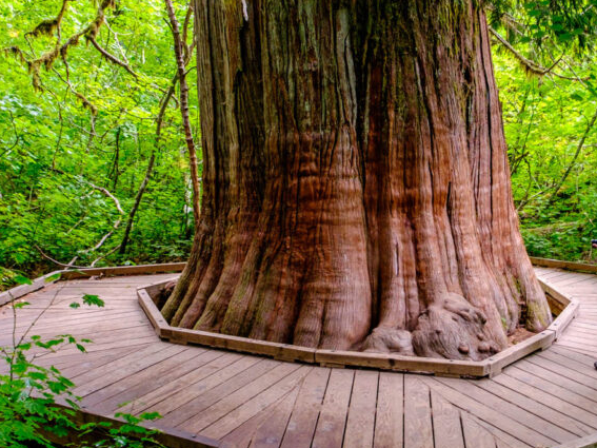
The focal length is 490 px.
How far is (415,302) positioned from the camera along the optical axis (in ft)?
12.8

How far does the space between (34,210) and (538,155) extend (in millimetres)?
8521

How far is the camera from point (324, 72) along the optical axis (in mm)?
4050

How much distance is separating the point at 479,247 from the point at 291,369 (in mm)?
1991

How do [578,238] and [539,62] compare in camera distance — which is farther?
[578,238]

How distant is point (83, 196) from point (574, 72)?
25.0 ft

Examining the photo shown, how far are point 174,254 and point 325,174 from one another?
526cm

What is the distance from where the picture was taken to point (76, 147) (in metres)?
9.01

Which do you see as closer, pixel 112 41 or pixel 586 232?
pixel 586 232

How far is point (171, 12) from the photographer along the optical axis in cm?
647

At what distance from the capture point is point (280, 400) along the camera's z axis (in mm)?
3140

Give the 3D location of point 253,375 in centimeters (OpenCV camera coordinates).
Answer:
(-31, 110, 356)

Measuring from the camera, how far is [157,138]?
7978 millimetres

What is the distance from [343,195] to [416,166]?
660mm

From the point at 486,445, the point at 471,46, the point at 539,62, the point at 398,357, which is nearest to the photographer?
the point at 486,445

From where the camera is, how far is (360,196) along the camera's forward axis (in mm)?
4098

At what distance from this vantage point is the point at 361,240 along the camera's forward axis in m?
4.07

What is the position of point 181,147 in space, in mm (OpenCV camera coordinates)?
(-2299, -1534, 10166)

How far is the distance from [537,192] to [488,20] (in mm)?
4853

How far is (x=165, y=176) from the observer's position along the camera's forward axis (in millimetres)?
9708

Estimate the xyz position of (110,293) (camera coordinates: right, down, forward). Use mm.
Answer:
(-2311, 872, 6344)

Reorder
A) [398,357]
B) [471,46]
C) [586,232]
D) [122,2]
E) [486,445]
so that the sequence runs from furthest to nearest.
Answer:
[122,2], [586,232], [471,46], [398,357], [486,445]

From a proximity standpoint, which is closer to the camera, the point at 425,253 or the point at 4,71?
the point at 425,253
